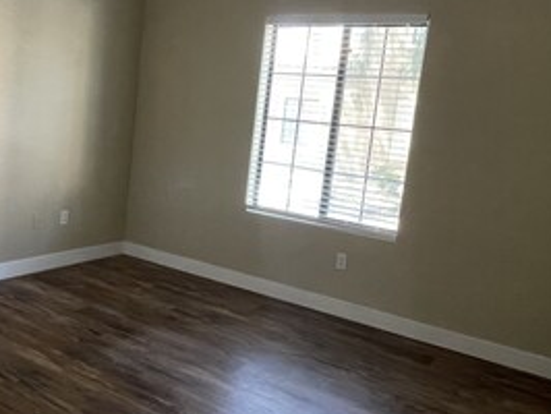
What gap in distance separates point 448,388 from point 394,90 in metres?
1.84

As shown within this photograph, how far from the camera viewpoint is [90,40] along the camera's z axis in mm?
4164

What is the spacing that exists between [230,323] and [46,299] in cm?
123

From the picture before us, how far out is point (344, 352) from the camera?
3.40 metres

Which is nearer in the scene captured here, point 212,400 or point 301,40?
point 212,400

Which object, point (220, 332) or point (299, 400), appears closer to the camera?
point (299, 400)

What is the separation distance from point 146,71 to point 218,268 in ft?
5.86

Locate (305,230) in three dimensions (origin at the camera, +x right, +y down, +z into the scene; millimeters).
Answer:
(194, 165, 4099)

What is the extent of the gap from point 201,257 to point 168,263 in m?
0.35

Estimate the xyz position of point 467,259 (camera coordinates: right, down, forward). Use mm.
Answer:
(1151, 316, 3565)

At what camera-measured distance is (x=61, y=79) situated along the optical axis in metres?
4.00

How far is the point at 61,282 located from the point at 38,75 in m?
1.50

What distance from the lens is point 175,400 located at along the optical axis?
2577 millimetres

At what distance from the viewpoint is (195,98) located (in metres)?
4.46

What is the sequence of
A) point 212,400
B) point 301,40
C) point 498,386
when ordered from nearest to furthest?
point 212,400, point 498,386, point 301,40

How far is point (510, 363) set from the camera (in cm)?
349

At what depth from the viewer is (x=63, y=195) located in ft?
13.9

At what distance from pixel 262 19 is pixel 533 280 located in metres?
2.50

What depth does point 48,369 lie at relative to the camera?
106 inches

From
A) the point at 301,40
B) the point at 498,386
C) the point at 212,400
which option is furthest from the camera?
the point at 301,40

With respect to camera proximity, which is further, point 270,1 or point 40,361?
point 270,1

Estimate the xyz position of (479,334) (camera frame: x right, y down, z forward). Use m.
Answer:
(1.22, 0.77, 3.57)

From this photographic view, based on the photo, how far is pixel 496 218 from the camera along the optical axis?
3465 millimetres
